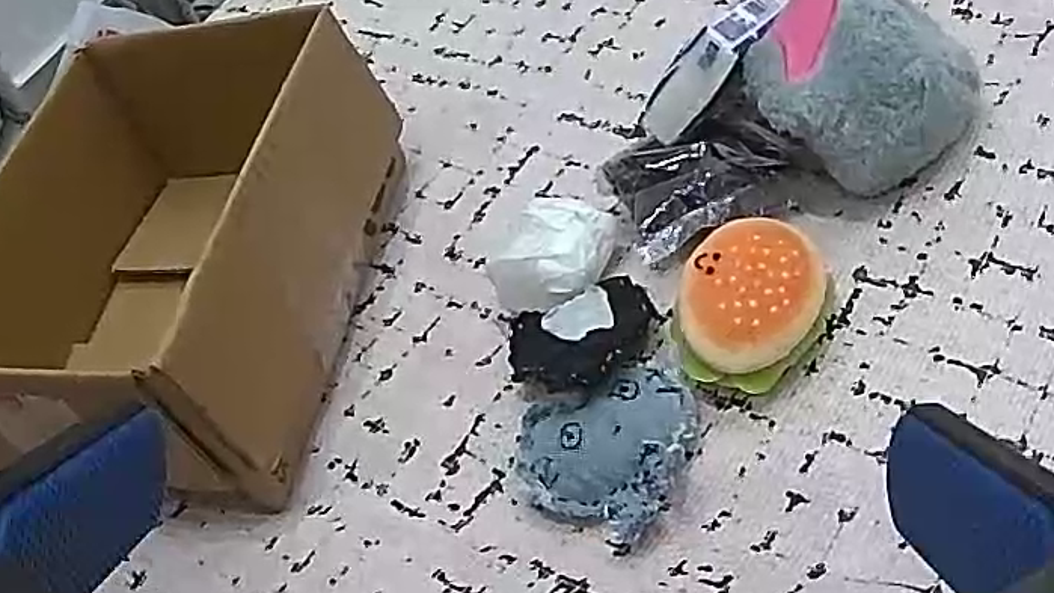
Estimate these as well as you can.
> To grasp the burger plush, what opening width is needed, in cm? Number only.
5.0
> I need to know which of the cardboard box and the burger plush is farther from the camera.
cardboard box
